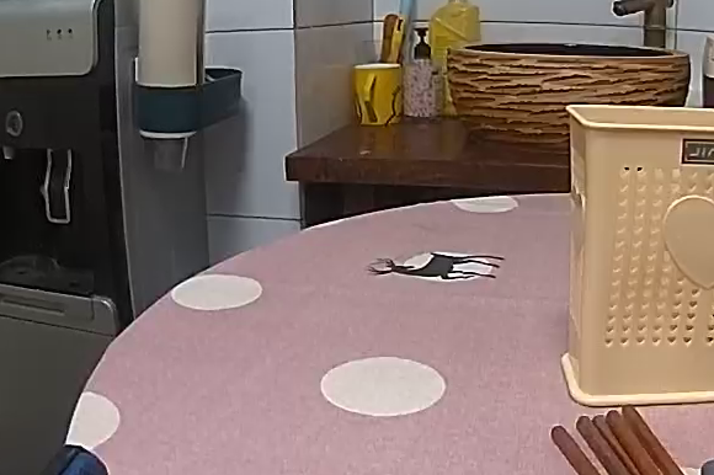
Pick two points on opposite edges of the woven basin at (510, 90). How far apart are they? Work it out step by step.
Physical size: about 13.5 cm
Edges: (568, 43), (568, 140)
Apparent size = 140 - 43 = 97 px
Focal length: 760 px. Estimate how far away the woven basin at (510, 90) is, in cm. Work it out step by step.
Depth = focal length * physical size / apparent size = 760 * 13.5 / 97 = 105.8 cm
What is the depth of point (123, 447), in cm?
35.7
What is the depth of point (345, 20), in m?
1.306
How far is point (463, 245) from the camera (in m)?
0.668
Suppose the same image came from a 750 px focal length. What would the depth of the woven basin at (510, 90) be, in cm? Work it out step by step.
Depth = focal length * physical size / apparent size = 750 * 13.5 / 97 = 104.4 cm
